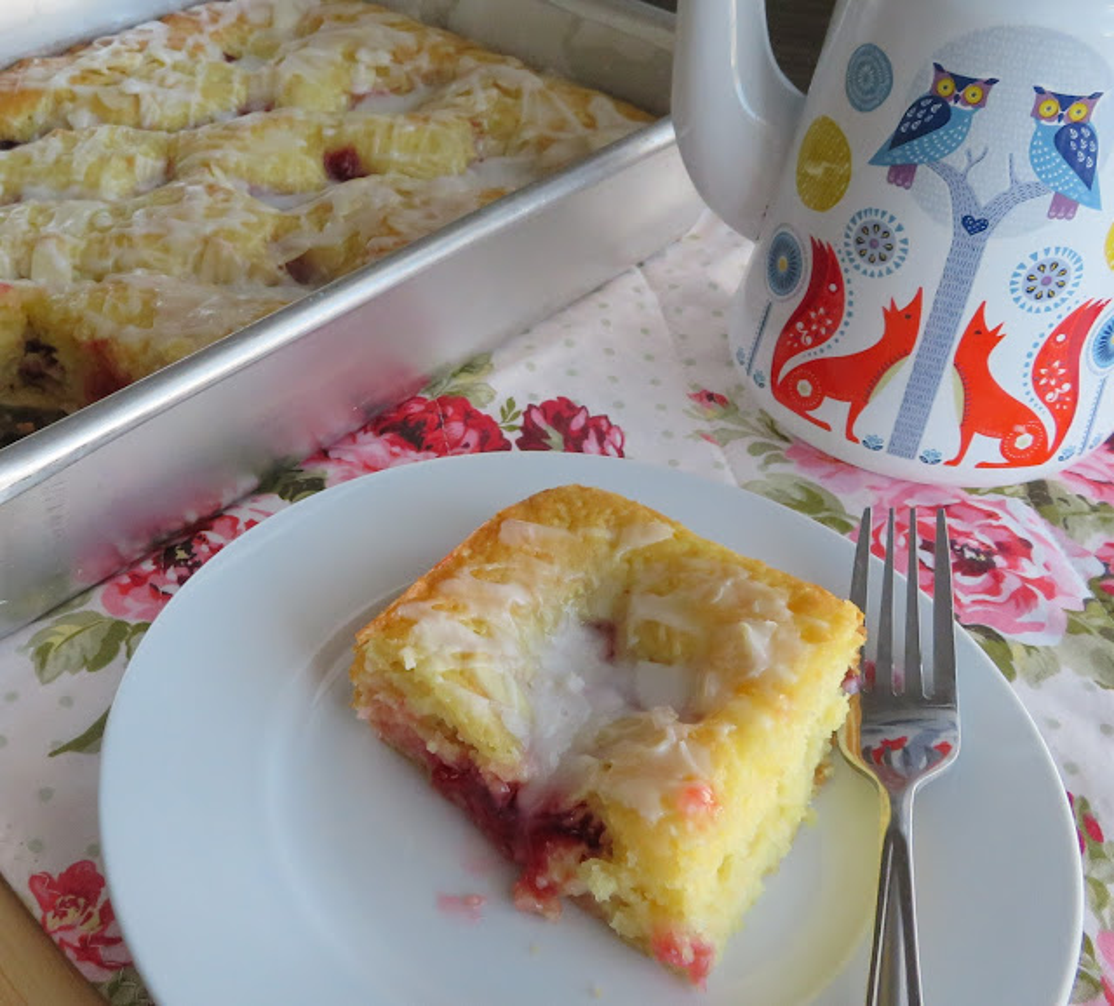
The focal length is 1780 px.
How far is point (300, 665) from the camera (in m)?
0.420
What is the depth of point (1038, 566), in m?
0.498
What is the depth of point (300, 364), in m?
0.483
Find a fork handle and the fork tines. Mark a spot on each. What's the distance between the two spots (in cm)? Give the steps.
Fork handle: at (895, 918), depth ≈ 36.8 cm
Fork tines: at (912, 613), depth ≈ 43.2 cm
Offset across the image ≈ 6.1 cm
Depth offset = 43.2 − 36.8 = 6.4 cm
Total distance = √(offset across the image² + depth offset²) = √(6.1² + 6.4²) = 8.8 cm
